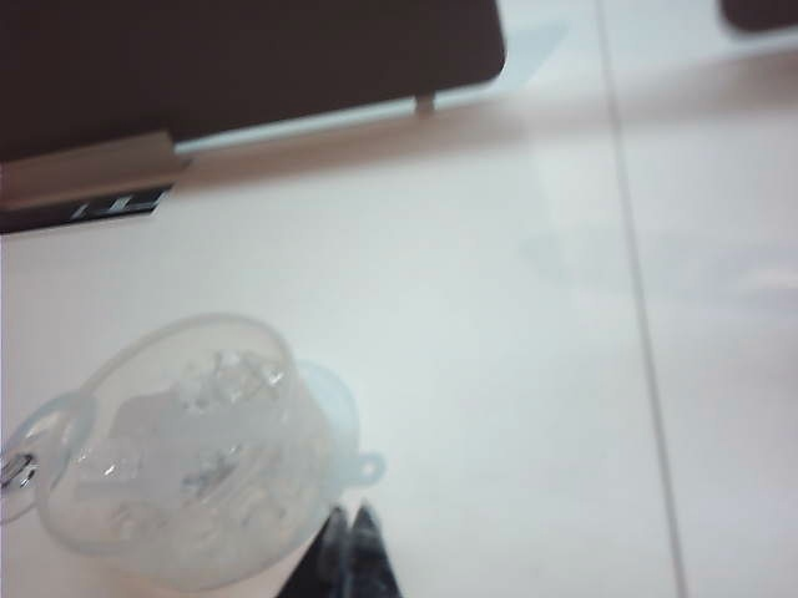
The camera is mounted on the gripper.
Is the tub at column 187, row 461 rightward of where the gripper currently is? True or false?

false

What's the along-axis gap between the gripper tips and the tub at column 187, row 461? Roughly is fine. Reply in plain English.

Along the gripper's pointing direction, the tub at column 187, row 461 lies ahead of the fingertips by 0.16 m.

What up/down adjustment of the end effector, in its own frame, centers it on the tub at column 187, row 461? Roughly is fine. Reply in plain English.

The TCP, moving up or down in the gripper's own frame to center on the tub at column 187, row 461, needs to go 0.16 m down.

